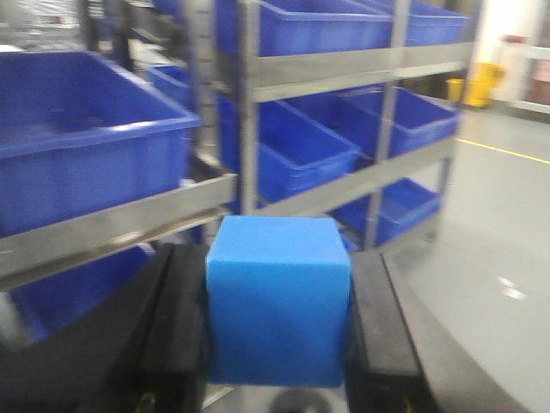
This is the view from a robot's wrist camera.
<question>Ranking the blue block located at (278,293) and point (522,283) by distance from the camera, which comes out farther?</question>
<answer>point (522,283)</answer>
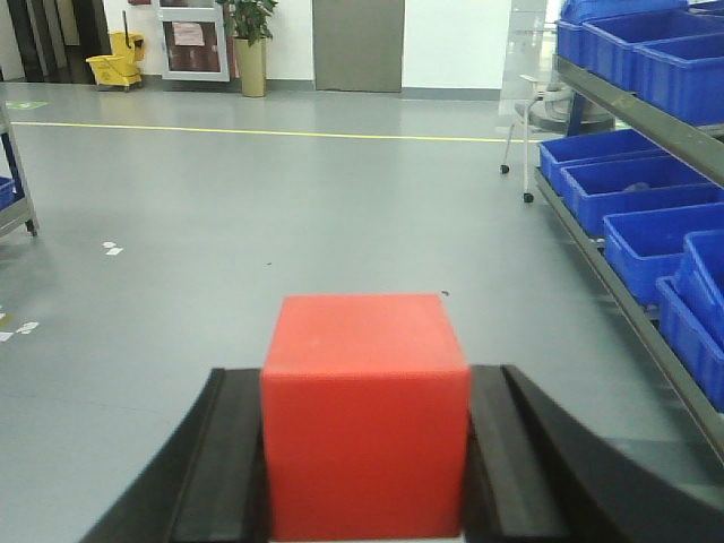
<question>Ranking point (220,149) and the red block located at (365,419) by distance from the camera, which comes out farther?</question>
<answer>point (220,149)</answer>
